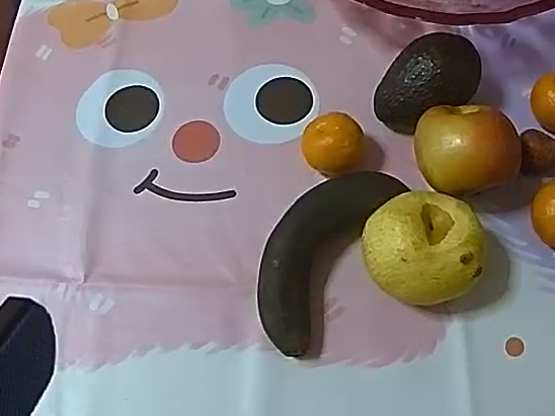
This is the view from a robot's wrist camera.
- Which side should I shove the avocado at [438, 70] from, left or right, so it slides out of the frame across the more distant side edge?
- right
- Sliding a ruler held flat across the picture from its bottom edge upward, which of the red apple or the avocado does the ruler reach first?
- the red apple
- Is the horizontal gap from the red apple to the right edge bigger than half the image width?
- no
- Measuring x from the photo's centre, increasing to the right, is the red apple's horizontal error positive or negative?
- positive
